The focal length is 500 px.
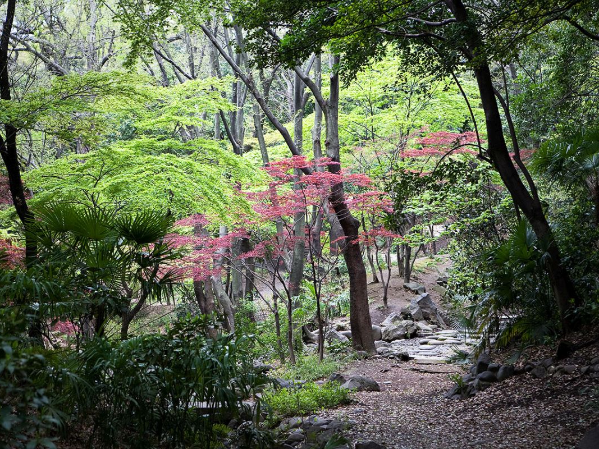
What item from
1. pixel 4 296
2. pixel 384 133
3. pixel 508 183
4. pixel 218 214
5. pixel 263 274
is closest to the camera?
pixel 4 296

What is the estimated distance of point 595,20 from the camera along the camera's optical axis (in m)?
7.70

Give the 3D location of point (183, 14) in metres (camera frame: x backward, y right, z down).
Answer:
(-9.77, -2.26, -4.11)

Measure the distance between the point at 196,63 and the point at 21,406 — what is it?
74.1ft

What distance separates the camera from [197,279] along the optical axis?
488 inches

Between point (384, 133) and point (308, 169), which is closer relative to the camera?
point (308, 169)

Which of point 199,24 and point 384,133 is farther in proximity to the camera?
point 384,133

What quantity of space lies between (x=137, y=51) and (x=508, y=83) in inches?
465

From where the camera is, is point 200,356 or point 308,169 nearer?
point 200,356

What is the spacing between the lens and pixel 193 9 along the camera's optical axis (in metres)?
9.87

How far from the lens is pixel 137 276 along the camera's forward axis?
462cm

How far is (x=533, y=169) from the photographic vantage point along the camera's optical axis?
323 inches

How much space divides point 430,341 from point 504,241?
531 centimetres

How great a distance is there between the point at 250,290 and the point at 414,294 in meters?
5.69

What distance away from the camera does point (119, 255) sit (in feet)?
15.9

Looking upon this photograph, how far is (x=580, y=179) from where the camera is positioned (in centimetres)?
747

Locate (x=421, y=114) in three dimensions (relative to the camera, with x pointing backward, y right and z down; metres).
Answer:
(-14.80, 3.57, -3.23)

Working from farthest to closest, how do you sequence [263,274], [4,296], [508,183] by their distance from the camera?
[263,274] → [508,183] → [4,296]

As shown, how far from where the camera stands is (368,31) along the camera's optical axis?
6.36 meters

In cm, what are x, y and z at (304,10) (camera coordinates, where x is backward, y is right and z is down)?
(-694, 7, -295)

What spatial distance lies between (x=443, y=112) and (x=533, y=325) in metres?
9.35

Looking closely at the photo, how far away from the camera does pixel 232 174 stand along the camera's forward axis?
36.0ft

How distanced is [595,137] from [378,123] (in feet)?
27.5
